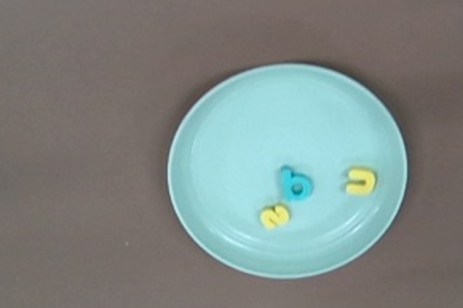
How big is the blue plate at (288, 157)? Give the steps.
Actual size: about 20.2 cm
Edge pixels: (168, 171), (406, 171)
Size in the image = 406 - 168 = 238 px
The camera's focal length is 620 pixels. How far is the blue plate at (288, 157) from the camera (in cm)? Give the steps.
Distance = focal length * actual size / size in the image = 620 * 20.2 / 238 = 52.6 cm
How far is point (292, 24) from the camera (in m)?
0.49
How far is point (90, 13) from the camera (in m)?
0.47
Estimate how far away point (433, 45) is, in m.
0.50
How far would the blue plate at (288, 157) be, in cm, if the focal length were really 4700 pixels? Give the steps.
Distance = focal length * actual size / size in the image = 4700 * 20.2 / 238 = 398.9 cm
